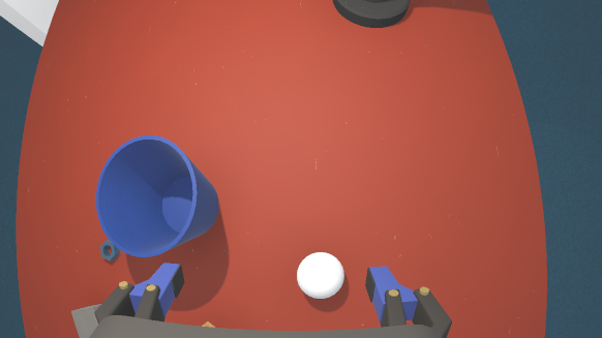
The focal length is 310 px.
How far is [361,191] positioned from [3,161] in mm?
1815

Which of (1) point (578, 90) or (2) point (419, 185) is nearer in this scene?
(2) point (419, 185)

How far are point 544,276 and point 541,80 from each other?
3.889 feet

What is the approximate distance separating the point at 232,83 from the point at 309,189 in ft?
0.449

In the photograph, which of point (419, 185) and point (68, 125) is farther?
point (68, 125)

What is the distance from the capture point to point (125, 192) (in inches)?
9.39

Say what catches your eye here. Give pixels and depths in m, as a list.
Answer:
- cup (153,197): 0.276 m
- ball (320,275): 0.234 m
- nut (106,250): 0.283 m

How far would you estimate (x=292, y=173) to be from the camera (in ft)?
0.957

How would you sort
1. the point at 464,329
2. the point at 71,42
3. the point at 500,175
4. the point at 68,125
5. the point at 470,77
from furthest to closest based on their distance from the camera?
the point at 71,42, the point at 68,125, the point at 470,77, the point at 500,175, the point at 464,329

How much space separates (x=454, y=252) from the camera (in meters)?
0.267

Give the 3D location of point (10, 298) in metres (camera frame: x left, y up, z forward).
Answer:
(1.426, -0.633, 0.981)

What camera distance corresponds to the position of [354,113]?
29.9 centimetres

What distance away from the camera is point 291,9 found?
32.8 centimetres

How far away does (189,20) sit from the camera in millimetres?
336

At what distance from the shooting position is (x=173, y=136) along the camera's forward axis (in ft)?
1.007

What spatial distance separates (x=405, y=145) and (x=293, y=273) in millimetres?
160

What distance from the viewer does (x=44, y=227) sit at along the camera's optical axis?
0.298 m

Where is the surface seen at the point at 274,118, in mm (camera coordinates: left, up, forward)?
(26, 49, 303)
